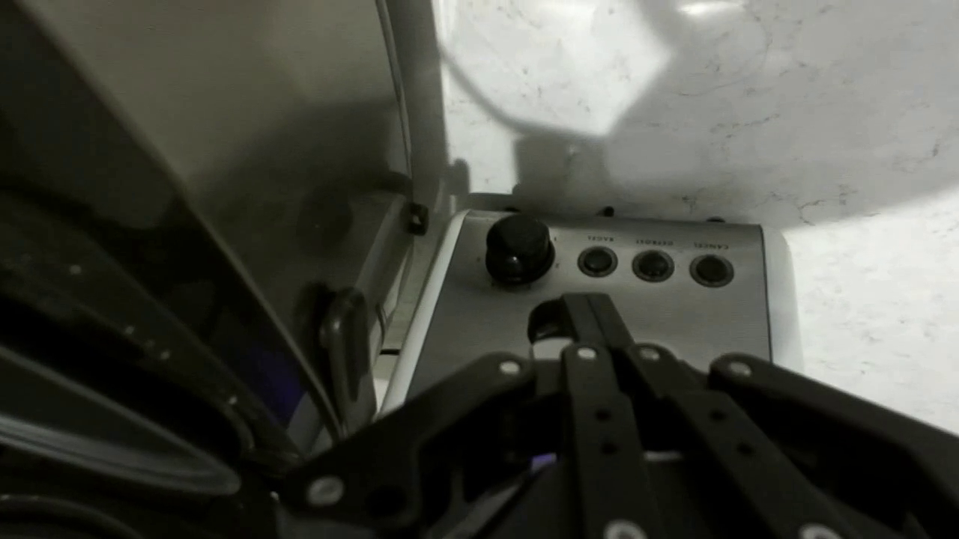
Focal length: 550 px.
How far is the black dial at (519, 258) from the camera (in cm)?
23.6
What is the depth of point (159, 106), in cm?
9.0
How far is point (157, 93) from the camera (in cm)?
8.9
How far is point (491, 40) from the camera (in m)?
0.21
